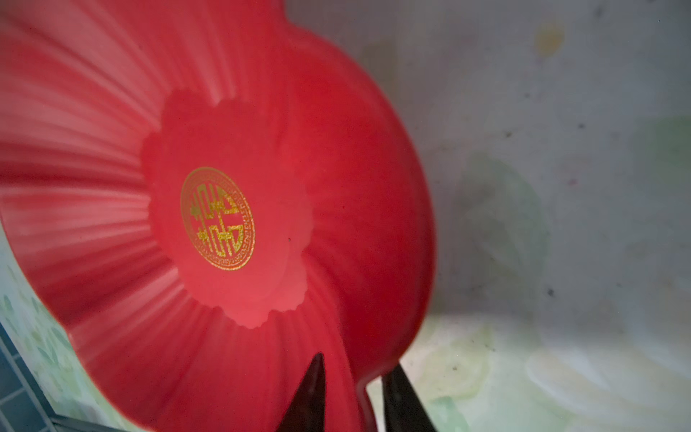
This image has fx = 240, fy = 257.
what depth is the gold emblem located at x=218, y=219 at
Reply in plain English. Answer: In this image, the depth of the gold emblem located at x=218, y=219 is roughly 14.0 cm.
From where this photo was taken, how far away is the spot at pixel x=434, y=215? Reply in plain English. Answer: The spot at pixel x=434, y=215 appears at a camera distance of 9.9 cm.
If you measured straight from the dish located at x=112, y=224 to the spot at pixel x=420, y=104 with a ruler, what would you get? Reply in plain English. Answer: distance from the dish located at x=112, y=224 to the spot at pixel x=420, y=104 is roughly 20.7 cm
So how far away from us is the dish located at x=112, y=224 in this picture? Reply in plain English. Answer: The dish located at x=112, y=224 has a depth from the camera of 16.5 cm.
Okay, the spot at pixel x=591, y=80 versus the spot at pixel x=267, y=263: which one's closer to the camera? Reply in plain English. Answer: Of the two, the spot at pixel x=591, y=80 and the spot at pixel x=267, y=263, the one nearest the camera is the spot at pixel x=591, y=80.
